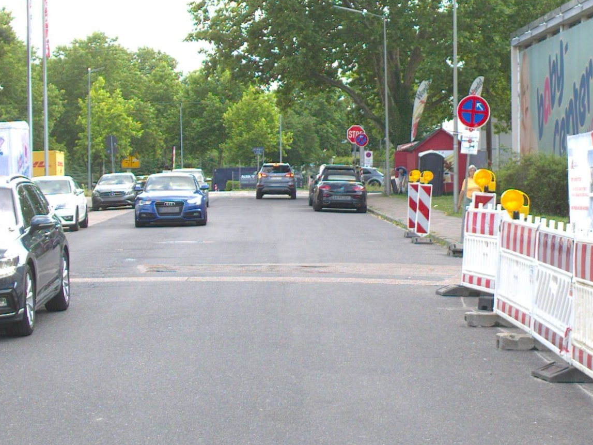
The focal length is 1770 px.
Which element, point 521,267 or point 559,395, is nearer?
point 559,395

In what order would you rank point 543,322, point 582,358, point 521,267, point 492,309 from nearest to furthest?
point 582,358
point 543,322
point 521,267
point 492,309

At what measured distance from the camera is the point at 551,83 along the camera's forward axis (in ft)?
239

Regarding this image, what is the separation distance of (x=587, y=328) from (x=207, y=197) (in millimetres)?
33559

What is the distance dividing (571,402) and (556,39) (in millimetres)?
62542

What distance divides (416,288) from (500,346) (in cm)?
732

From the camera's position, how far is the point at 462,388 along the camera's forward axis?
12.7 meters

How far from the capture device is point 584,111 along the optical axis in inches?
2541

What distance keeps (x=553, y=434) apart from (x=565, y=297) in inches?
155

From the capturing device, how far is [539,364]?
14511 millimetres

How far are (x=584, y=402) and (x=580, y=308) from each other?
1.59m

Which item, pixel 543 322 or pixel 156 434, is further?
pixel 543 322

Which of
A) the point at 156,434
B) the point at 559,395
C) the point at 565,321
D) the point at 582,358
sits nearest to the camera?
the point at 156,434

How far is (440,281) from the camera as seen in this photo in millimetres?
24929

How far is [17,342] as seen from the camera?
51.6 feet

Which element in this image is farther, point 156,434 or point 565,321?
point 565,321

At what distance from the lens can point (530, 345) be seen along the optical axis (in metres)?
15.1

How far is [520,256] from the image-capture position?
17.1 m

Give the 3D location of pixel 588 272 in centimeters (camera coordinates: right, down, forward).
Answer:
(219, 37, 1328)

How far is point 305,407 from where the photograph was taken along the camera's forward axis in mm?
11495

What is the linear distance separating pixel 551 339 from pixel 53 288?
4.82 metres

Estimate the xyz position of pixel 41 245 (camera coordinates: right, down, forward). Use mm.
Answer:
(-2351, 214, 16360)

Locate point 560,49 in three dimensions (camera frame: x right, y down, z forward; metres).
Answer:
(10.46, -6.78, 69.94)
